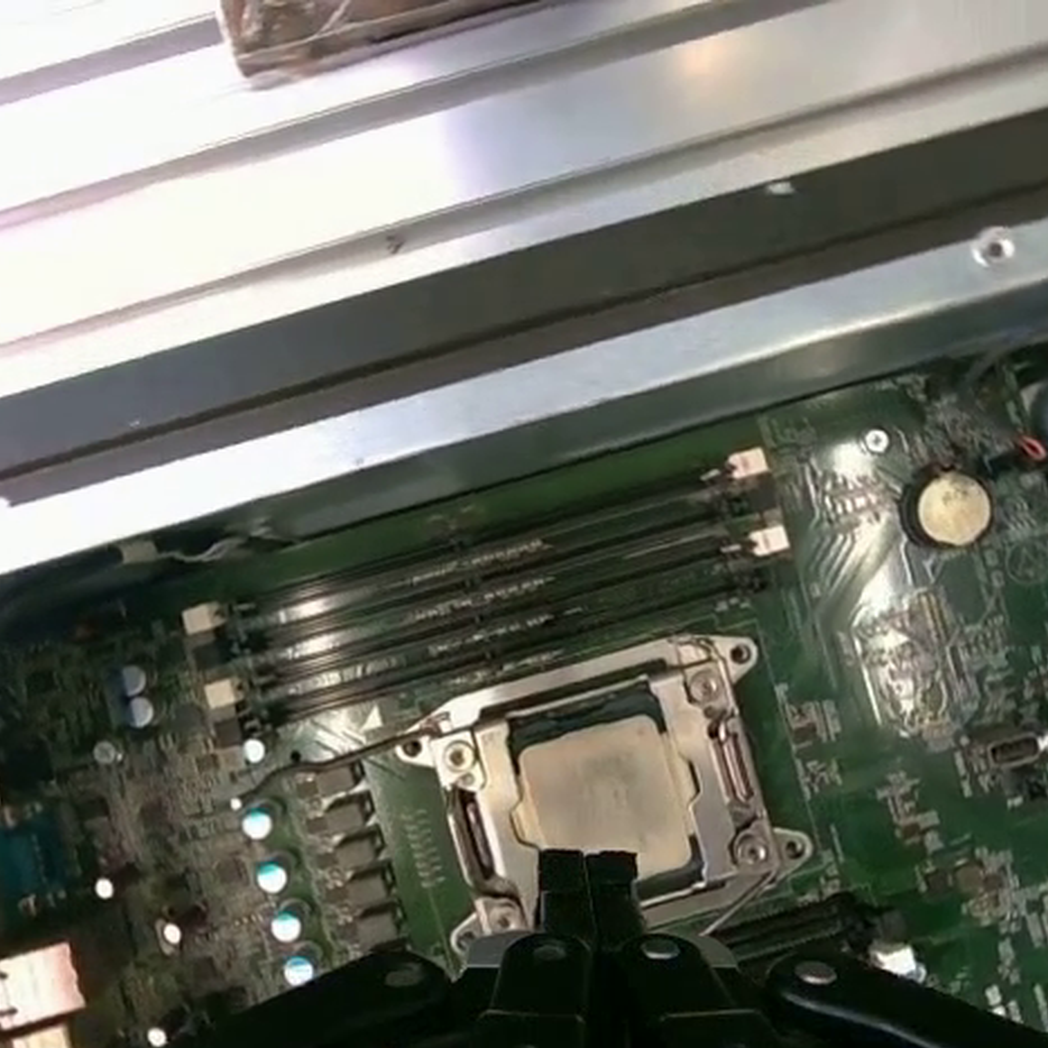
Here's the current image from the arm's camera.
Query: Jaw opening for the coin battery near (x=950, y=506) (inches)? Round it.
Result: 1 in
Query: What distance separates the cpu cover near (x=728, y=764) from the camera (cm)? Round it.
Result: 24 cm
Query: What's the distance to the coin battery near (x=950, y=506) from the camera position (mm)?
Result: 241 mm
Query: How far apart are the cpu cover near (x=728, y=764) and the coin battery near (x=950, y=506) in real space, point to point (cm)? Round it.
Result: 9 cm
